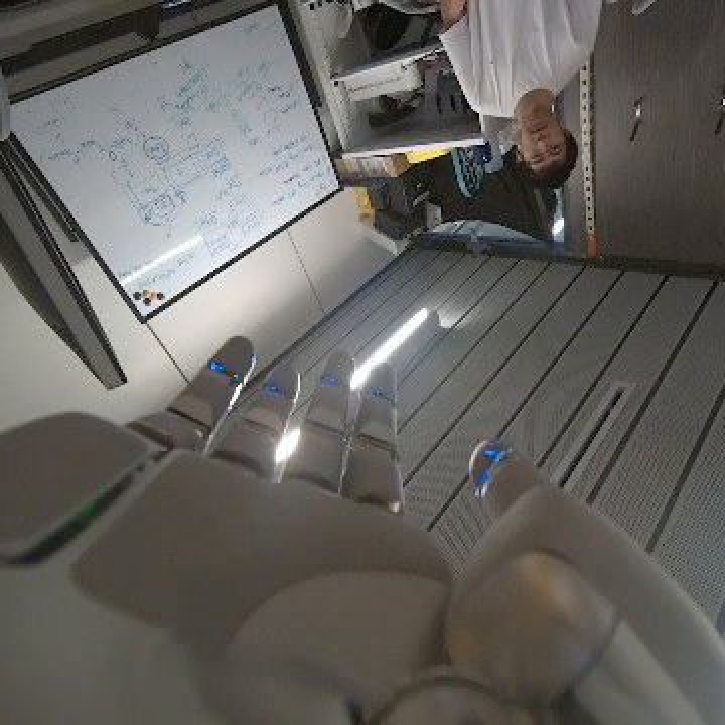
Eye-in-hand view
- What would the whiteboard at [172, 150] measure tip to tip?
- 1098 mm.
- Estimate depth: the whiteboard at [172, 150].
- 1722 mm from the camera.
